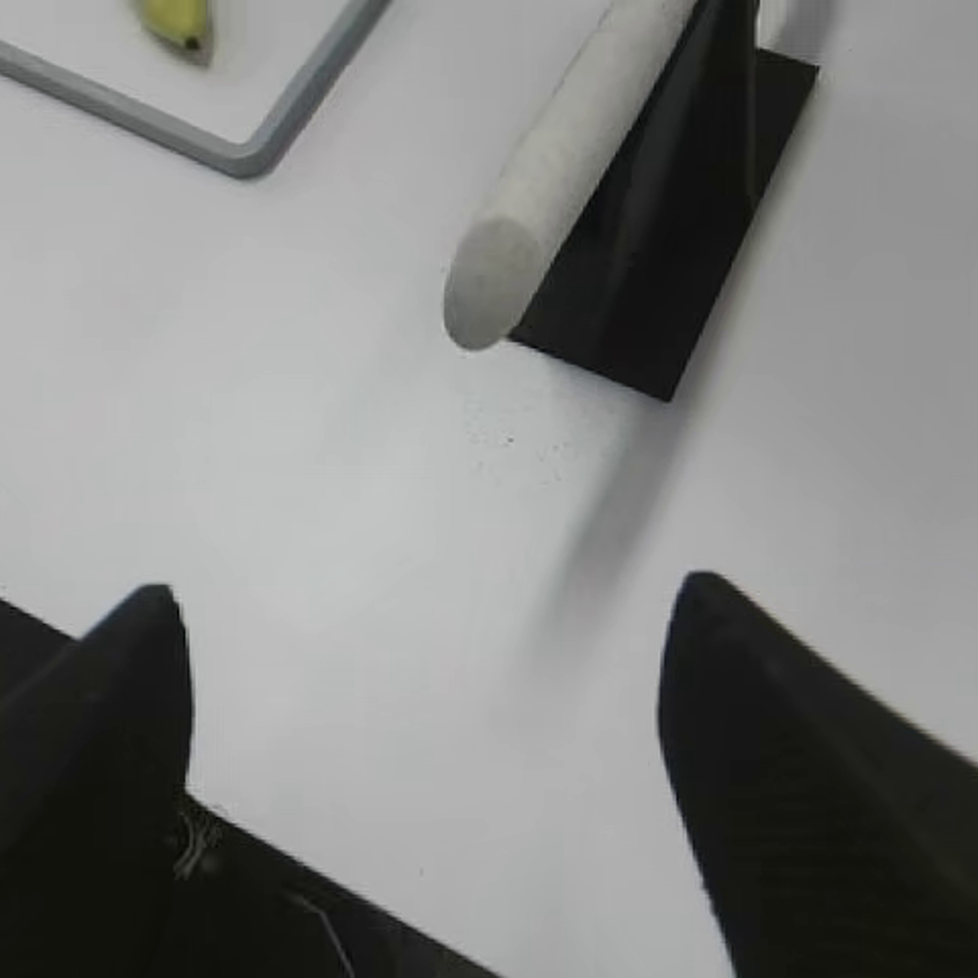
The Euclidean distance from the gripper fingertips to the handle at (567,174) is 13 cm.
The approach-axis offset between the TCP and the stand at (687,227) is 26 cm.
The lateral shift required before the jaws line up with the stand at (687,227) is 10 cm right.
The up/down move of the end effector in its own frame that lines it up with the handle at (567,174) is 4 cm up.
